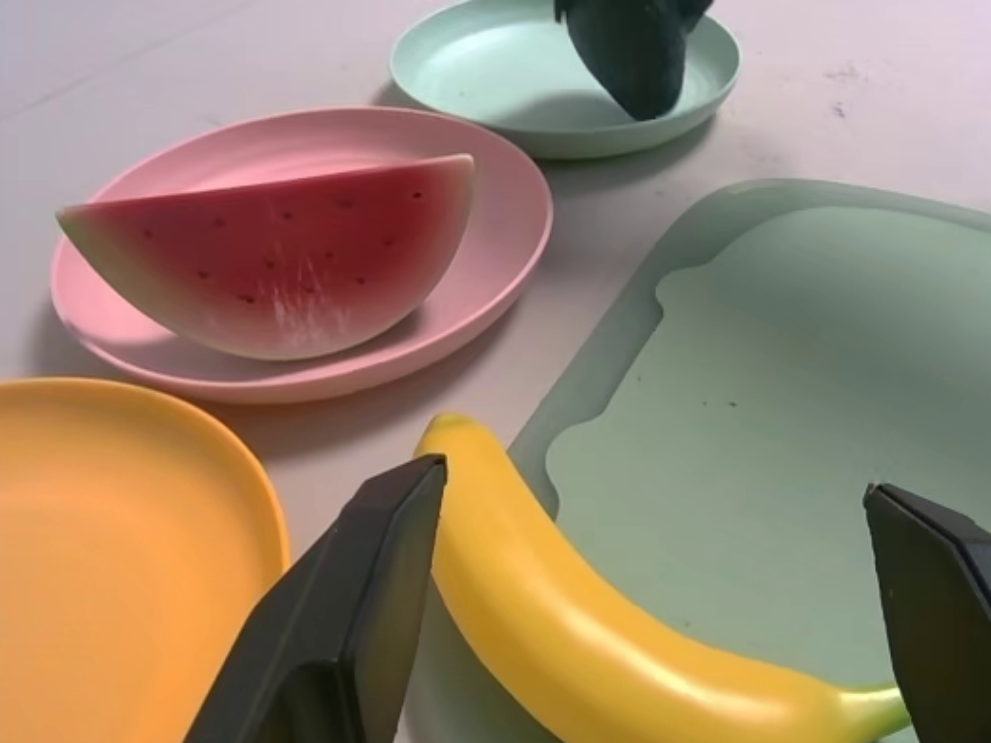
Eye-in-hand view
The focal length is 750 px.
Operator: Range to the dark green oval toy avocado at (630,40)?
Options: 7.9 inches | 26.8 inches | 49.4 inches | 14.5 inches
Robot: 14.5 inches
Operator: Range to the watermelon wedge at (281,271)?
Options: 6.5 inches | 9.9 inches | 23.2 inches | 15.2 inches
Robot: 9.9 inches
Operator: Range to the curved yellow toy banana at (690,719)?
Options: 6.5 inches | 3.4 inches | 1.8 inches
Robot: 6.5 inches
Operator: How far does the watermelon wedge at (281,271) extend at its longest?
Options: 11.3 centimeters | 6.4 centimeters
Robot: 11.3 centimeters
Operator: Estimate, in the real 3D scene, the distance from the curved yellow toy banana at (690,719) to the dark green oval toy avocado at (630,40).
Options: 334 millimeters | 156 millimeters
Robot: 334 millimeters
